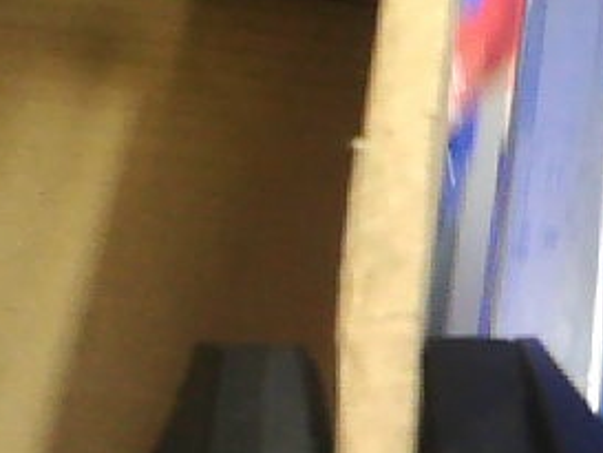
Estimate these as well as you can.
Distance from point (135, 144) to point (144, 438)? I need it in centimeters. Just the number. 8.2
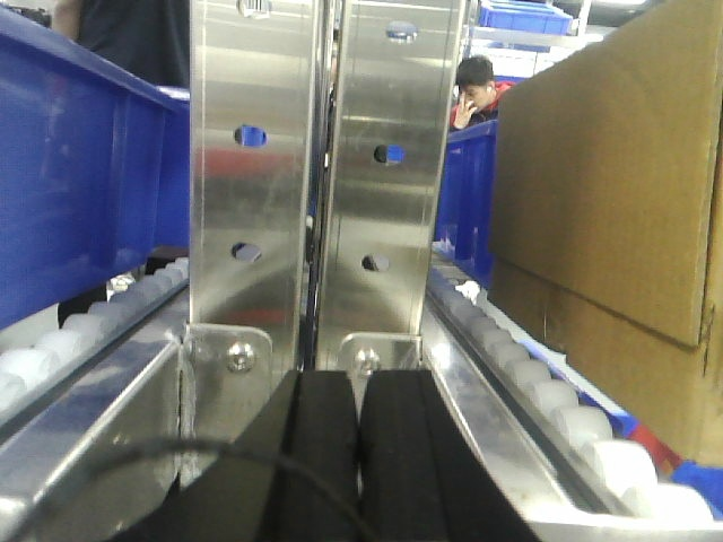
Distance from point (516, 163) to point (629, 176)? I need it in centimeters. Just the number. 18.3
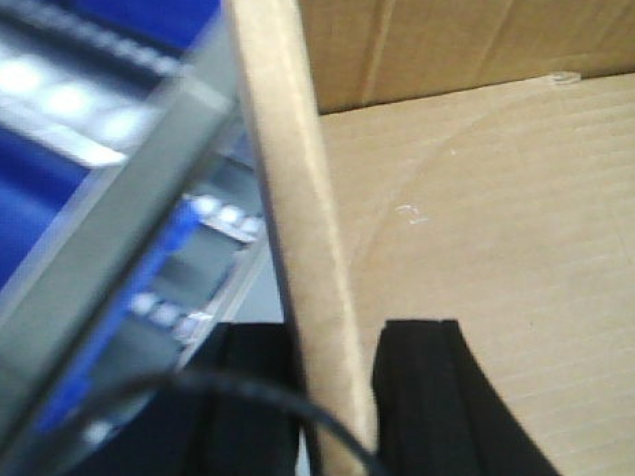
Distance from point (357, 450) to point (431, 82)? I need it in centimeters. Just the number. 26.1
